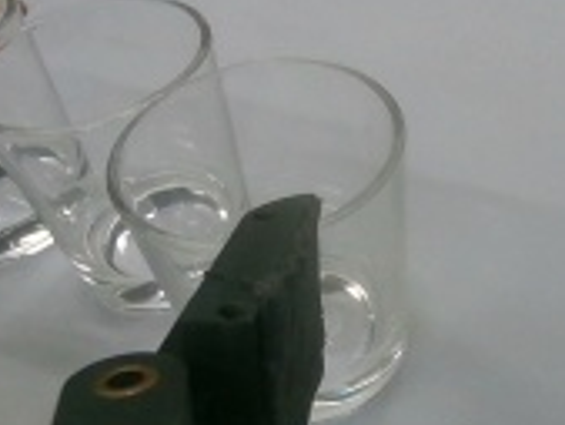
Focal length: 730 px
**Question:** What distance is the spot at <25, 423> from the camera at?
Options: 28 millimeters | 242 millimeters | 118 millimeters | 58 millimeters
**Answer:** 242 millimeters

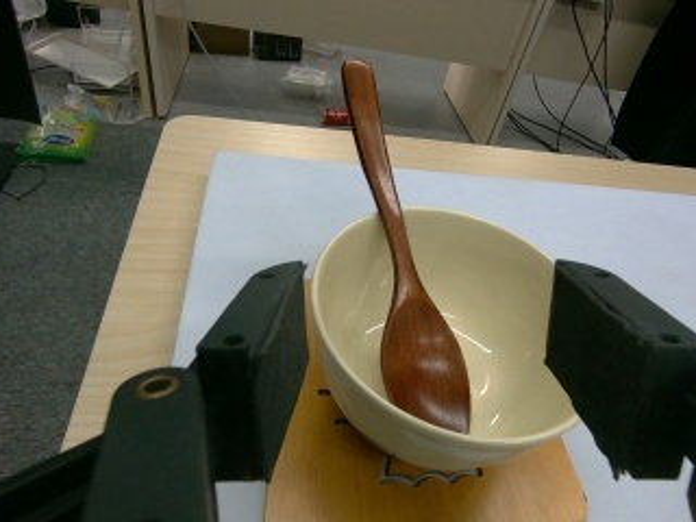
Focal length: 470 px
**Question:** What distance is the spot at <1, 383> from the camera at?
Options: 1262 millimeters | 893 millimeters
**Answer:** 893 millimeters

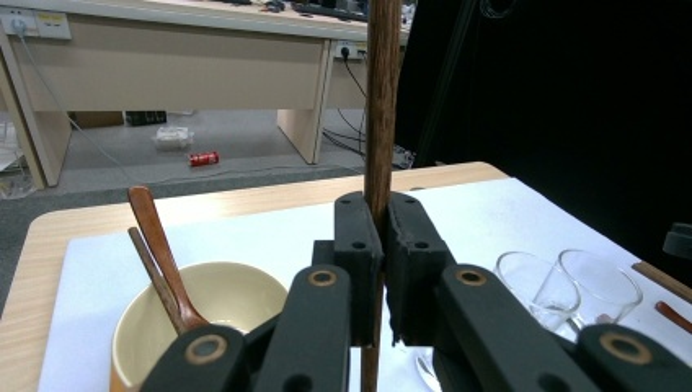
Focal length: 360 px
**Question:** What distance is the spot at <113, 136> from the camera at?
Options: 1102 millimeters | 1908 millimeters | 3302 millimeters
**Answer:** 1908 millimeters

